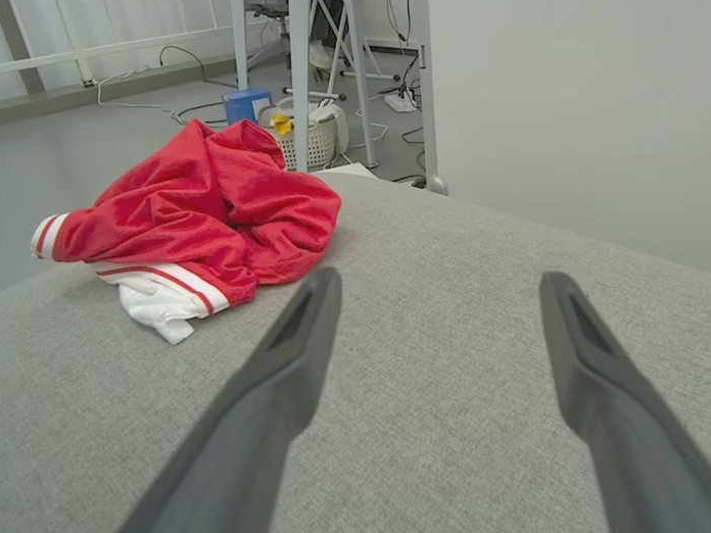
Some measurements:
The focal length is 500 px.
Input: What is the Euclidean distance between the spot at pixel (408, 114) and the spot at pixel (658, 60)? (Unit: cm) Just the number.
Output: 139.5
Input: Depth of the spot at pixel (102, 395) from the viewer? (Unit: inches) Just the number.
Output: 12.0
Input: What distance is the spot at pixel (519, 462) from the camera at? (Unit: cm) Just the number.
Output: 21.4
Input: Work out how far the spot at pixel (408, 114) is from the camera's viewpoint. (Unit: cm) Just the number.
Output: 179.4
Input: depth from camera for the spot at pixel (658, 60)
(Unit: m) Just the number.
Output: 0.448
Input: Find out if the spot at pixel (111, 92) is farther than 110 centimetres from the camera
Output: Yes
